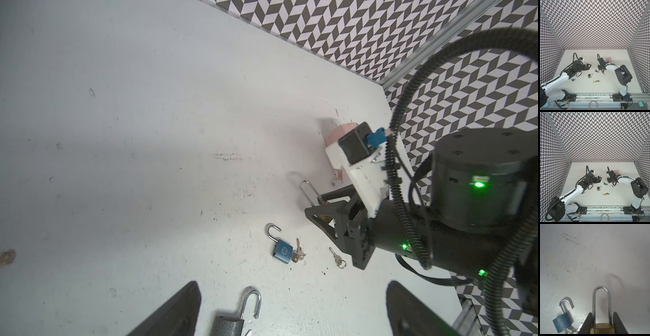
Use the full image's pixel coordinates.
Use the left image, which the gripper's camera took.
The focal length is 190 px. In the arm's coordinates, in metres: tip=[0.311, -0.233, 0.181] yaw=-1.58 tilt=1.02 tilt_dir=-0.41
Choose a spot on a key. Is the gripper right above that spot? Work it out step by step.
Key: at (337, 258)
Spot straight below the gripper: (214, 286)
Offset right in the picture ~ 0.200 m
Offset up in the picture ~ 0.038 m
Picture right, in the arm's axes = (cos(yaw), sin(yaw)) = (cos(-1.58), sin(-1.58)) = (-0.009, -1.000)
Picture up, in the arm's axes = (-sin(yaw), cos(yaw)) = (1.000, -0.009)
Move = offset right * picture right + offset up * picture up = 0.200 * (-0.009, -1.000) + 0.038 * (1.000, -0.009) = (0.036, -0.200) m
Target = tip + move = (0.311, -0.233) + (0.036, -0.200) = (0.347, -0.433) m
Distance to move = sqrt(0.036**2 + (-0.200)**2) = 0.203 m
Lined up (within 0.02 m)? 0.203 >= 0.02, so no
